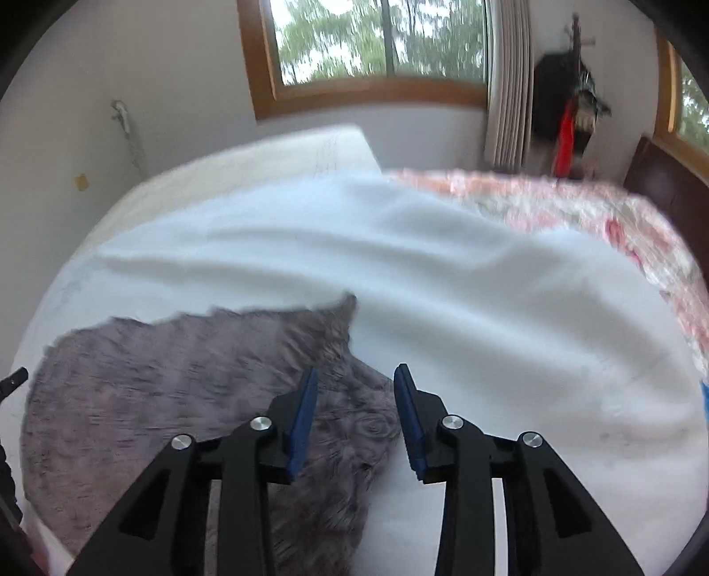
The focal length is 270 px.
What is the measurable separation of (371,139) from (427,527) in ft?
5.692

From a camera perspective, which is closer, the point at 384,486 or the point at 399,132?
the point at 384,486

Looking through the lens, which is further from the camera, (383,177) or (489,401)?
(383,177)

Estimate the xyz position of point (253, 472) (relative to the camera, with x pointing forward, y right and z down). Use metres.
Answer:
(0.054, -0.025, 0.041)

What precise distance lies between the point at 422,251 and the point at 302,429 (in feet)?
0.726

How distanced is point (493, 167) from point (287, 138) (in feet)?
4.358

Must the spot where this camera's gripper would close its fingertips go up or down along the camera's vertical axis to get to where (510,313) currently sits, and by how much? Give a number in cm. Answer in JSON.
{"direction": "up", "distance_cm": 2.7}

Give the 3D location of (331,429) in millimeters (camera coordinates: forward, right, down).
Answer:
(140, -13, 71)

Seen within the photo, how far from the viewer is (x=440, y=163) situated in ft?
5.066

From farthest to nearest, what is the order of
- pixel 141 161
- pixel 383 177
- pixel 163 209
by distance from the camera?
pixel 141 161 > pixel 163 209 > pixel 383 177

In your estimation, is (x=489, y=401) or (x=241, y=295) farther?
(x=241, y=295)

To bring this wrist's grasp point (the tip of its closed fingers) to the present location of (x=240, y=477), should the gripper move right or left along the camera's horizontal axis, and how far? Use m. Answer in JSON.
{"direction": "left", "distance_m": 0.029}

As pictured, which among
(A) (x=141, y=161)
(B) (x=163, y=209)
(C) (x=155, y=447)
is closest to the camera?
(C) (x=155, y=447)

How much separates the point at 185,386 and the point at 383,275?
198 mm

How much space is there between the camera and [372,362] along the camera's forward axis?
202 millimetres

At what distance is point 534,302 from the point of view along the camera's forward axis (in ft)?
0.638

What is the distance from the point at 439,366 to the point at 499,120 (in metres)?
1.721

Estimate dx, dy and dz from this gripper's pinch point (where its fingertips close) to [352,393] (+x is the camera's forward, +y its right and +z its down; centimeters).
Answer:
(2.9, -0.2, 1.9)

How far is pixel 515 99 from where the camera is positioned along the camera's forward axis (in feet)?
3.512

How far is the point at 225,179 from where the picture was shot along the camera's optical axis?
0.567 metres

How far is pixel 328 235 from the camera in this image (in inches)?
12.29

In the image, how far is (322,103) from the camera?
1.273m

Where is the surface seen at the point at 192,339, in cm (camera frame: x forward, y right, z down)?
(20.9, -14.3, 3.2)

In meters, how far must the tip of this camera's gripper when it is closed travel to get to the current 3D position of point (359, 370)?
0.042

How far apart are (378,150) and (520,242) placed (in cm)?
154.1

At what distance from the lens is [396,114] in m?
1.330

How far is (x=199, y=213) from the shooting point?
43.6 centimetres
